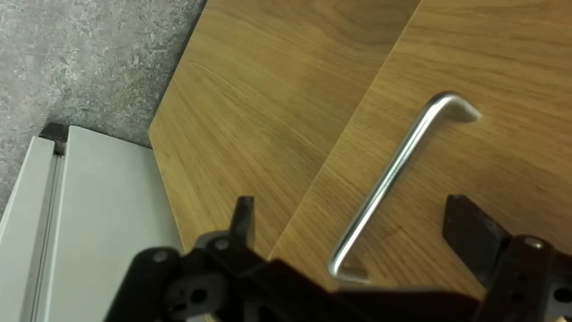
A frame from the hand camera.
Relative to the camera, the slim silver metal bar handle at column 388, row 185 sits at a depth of 16.8cm.
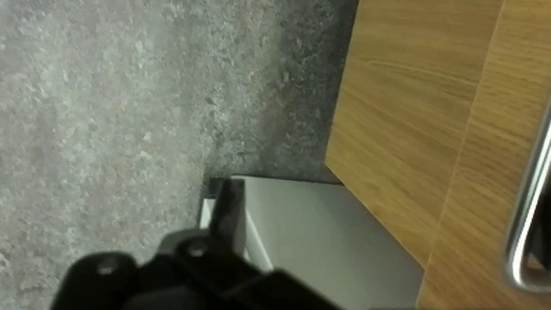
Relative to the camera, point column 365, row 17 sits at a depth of 78.7cm.
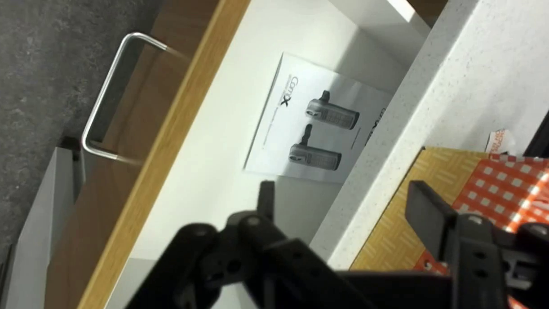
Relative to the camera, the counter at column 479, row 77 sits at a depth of 31.1cm.
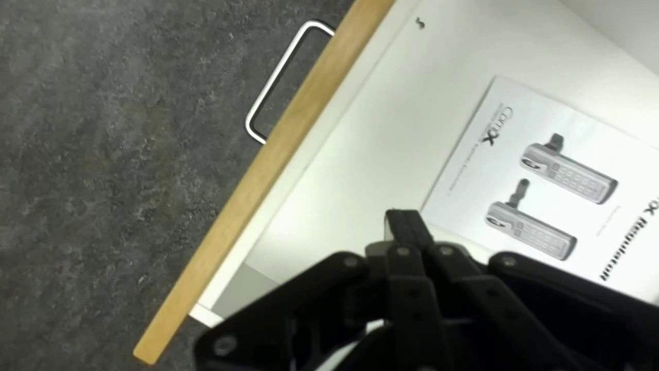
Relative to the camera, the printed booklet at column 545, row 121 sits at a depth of 34.6cm.
